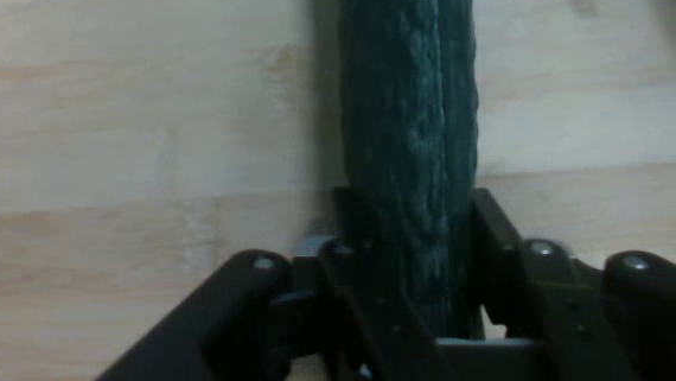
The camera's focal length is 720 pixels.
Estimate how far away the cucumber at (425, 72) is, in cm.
17.3
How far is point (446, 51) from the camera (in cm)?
17.1
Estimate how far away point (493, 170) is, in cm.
21.9
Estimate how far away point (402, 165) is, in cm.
16.3
